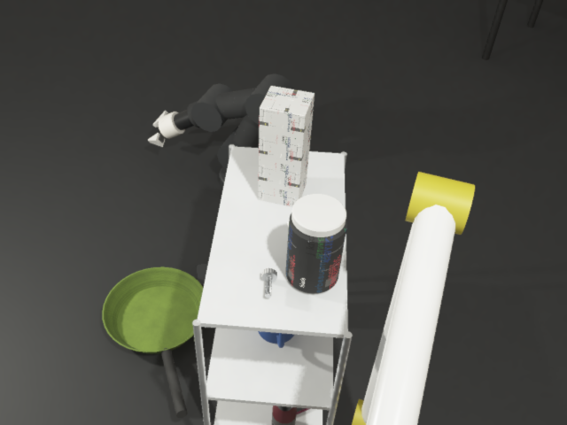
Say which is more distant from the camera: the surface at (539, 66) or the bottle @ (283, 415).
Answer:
The surface at (539, 66).
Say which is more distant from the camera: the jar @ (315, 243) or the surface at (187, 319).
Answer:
The surface at (187, 319).
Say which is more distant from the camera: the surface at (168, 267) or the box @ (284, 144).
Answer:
The surface at (168, 267).
